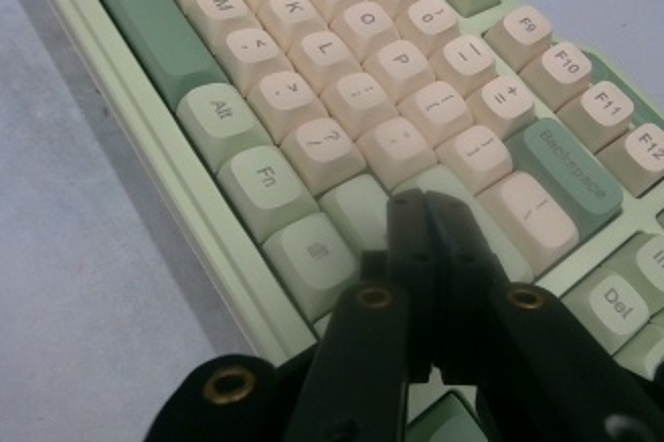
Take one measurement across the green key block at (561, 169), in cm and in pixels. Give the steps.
True size ≈ 3.4 cm
Edges: (525, 131), (608, 219)
Apparent size = √((608 − 525)² + (219 − 131)²) = 121 px
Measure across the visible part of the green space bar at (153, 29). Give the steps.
True size ≈ 1.7 cm
Edges: (130, 44), (180, 12)
Apparent size = √((180 − 130)² + (44 − 12)²) = 59 px
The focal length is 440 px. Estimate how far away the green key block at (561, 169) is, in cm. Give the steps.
Distance = focal length × true size / apparent size = 440 × 3.4 / 121 = 12.4 cm
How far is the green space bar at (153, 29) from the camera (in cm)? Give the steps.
Distance = focal length × true size / apparent size = 440 × 1.7 / 59 = 12.7 cm
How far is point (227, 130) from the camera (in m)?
0.11
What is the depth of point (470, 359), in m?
0.08
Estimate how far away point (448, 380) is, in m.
0.08
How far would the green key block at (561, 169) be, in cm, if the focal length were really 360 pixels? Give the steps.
Distance = focal length × true size / apparent size = 360 × 3.4 / 121 = 10.1 cm
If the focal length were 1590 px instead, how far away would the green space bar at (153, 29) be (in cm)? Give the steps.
Distance = focal length × true size / apparent size = 1590 × 1.7 / 59 = 45.8 cm
